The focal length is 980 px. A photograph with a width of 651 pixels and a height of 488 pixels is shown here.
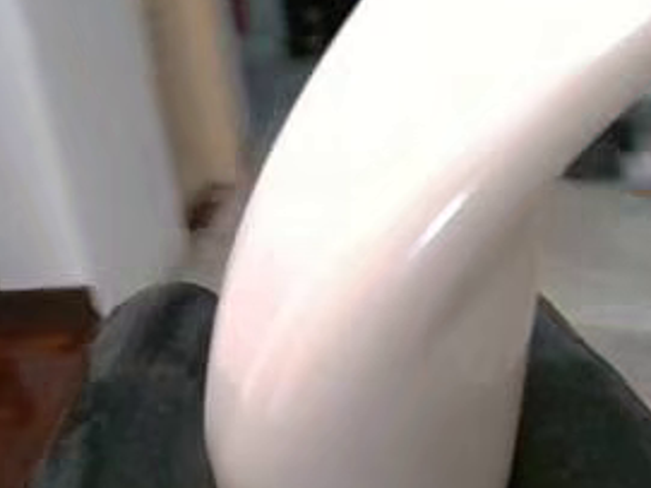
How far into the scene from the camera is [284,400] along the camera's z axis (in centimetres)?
5.7

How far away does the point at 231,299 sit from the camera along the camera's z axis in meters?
0.06

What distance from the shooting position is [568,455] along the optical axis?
0.218 ft

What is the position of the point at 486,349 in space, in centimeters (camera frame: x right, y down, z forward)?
(0.9, 0.6, 5.9)

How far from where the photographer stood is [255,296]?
0.193 ft

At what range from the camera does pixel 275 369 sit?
5.7 centimetres

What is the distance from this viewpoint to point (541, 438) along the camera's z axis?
0.07 m

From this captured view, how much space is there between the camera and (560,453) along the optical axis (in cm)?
6.7

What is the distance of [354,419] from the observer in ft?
0.19

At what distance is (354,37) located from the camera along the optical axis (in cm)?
6.2
